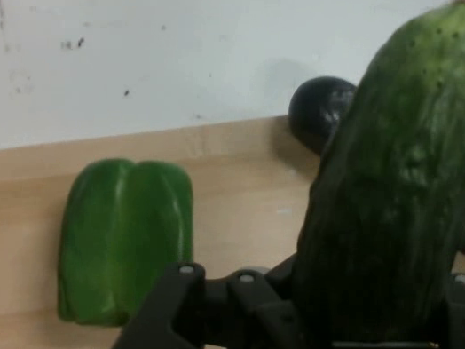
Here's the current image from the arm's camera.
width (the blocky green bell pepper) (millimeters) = 61
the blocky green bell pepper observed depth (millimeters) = 242
